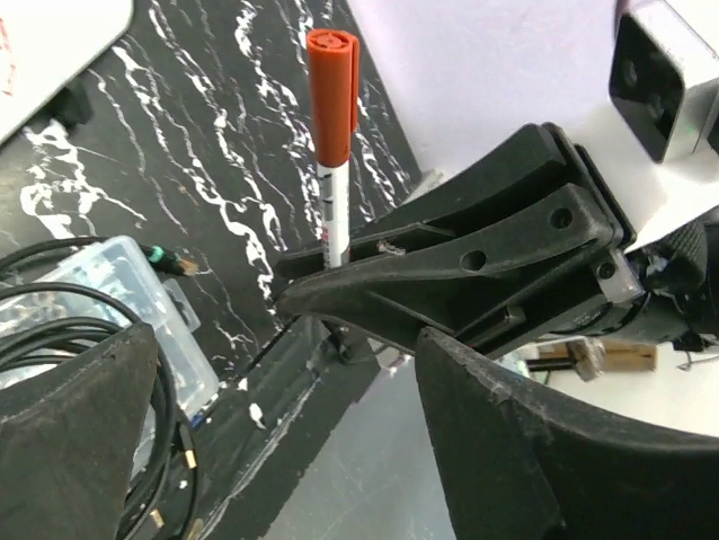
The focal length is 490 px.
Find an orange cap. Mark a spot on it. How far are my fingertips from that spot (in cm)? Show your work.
Where the fingertips would meet: at (283, 332), depth ≈ 14.9 cm
Orange cap: at (330, 44), depth ≈ 11.8 cm
Ahead = object depth - fingertip depth = 11.8 - 14.9 = -3.1 cm
Right of the fingertips ≈ 1.2 cm
Down from the fingertips ≈ -7.4 cm
Distance = √(ahead² + right² + down²) = √((-3.1)² + 1.2² + (-7.4)²) = 8.1 cm
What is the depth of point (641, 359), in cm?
273.1
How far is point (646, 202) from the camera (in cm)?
17.1
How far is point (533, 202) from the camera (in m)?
0.192
